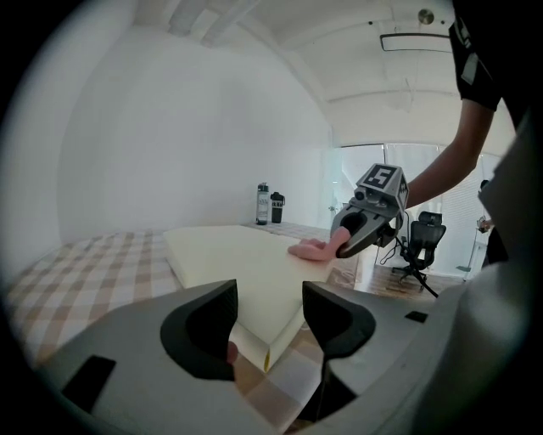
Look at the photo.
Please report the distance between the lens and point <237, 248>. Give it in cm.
Approx. 18.8 centimetres.
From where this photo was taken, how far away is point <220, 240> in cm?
Approx. 21.6 centimetres.
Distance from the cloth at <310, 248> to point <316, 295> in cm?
Approx. 11.6 centimetres.
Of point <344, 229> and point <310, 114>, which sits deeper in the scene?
Point <310, 114>.
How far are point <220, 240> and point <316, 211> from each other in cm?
Approx. 155.0 centimetres.
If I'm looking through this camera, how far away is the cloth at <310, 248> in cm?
Approx. 18.5 centimetres.
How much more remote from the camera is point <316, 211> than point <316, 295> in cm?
Approx. 153.8 centimetres.
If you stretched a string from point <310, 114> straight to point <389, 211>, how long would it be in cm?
Approx. 168.6 centimetres.
